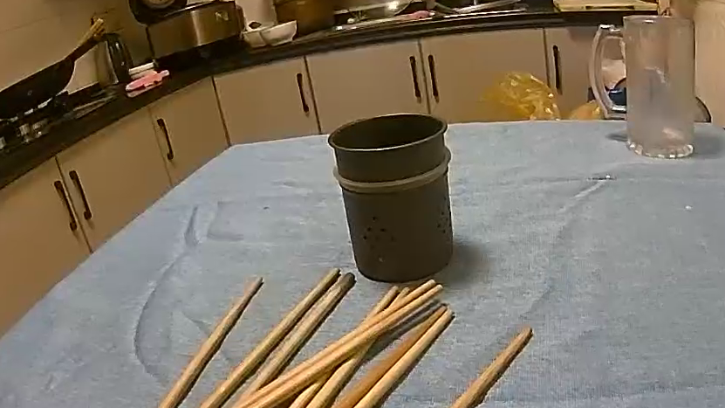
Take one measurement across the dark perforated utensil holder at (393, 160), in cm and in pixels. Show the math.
Physical size ≈ 7.0 cm
Opposite edges: (345, 205), (448, 191)
Size in the image = √((448 − 345)² + (205 − 191)²) = 104 px
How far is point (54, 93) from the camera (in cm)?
117.9
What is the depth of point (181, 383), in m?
0.298
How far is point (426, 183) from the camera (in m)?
0.345
